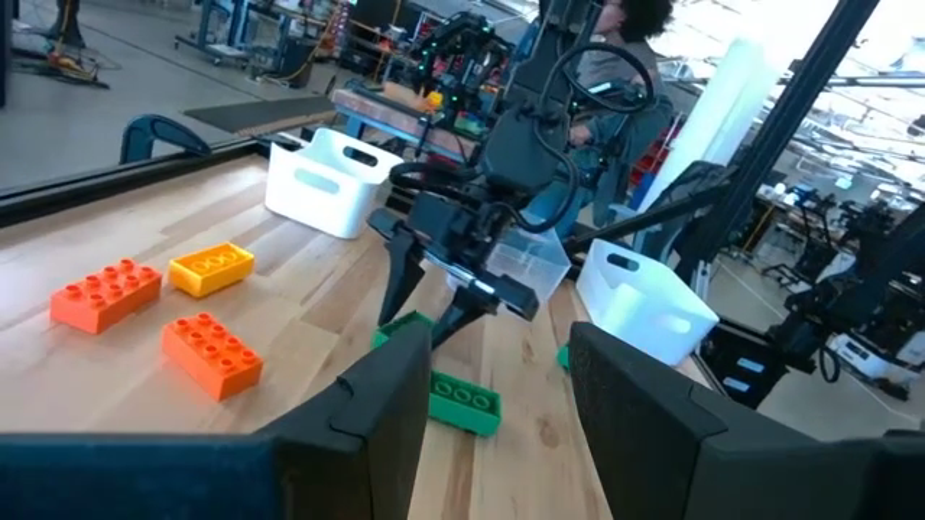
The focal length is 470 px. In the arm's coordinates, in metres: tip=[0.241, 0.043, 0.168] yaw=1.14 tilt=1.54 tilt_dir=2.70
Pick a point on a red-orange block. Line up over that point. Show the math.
Red-orange block: at (207, 351)
Where the gripper would land: below the picture
Gap right in the picture ≈ -0.130 m
Gap up in the picture ≈ 0.163 m
Picture right, in the arm's axes = (cos(yaw), sin(yaw)) = (cos(1.14), sin(1.14)) = (0.418, 0.909)
Picture up, in the arm's axes = (-sin(yaw), cos(yaw)) = (-0.909, 0.418)
Move = gap right * picture right + gap up * picture up = -0.130 * (0.418, 0.909) + 0.163 * (-0.909, 0.418) = (-0.203, -0.050) m
New position = tip + move = (0.241, 0.043) + (-0.203, -0.050) = (0.038, -0.007) m
Length of the move = sqrt((-0.203)^2 + (-0.050)^2) = 0.209 m
Lined up before moving (within 0.02 m)? 0.209 >= 0.02, so no
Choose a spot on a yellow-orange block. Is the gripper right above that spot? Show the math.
Yellow-orange block: at (217, 266)
Where the gripper would land: below the picture
Gap right in the picture ≈ -0.175 m
Gap up in the picture ≈ 0.268 m
Picture right, in the arm's axes = (cos(yaw), sin(yaw)) = (cos(1.14), sin(1.14)) = (0.418, 0.909)
Picture up, in the arm's axes = (-sin(yaw), cos(yaw)) = (-0.909, 0.418)
Move = gap right * picture right + gap up * picture up = -0.175 * (0.418, 0.909) + 0.268 * (-0.909, 0.418) = (-0.317, -0.047) m
New position = tip + move = (0.241, 0.043) + (-0.317, -0.047) = (-0.076, -0.004) m
Length of the move = sqrt((-0.317)^2 + (-0.047)^2) = 0.320 m
Lined up (within 0.02 m)? 0.320 >= 0.02, so no
